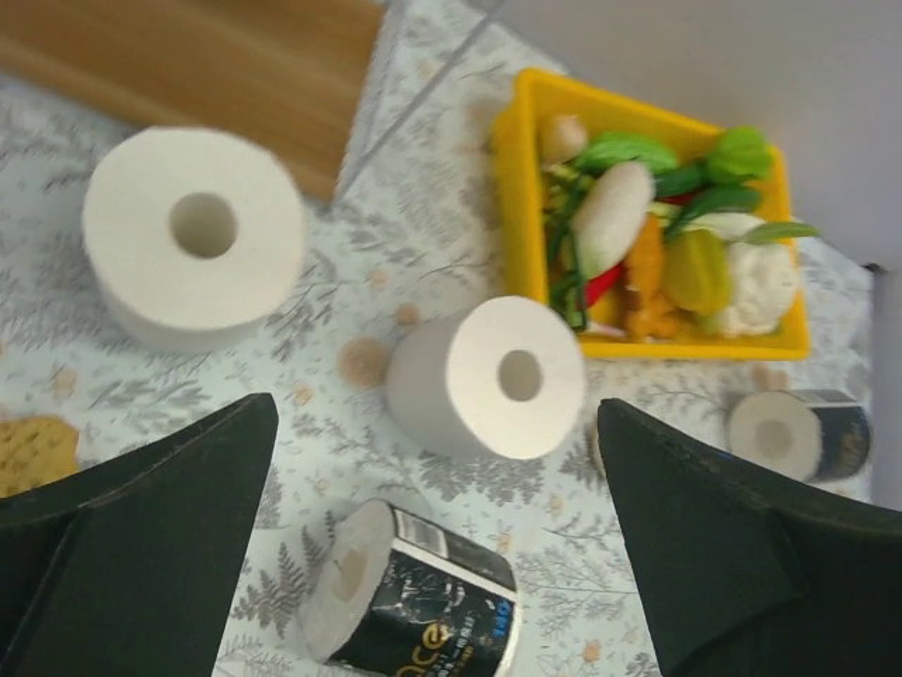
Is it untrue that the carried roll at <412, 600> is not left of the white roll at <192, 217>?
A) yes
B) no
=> B) no
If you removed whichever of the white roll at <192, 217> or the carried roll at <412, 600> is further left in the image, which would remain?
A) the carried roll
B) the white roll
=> A) the carried roll
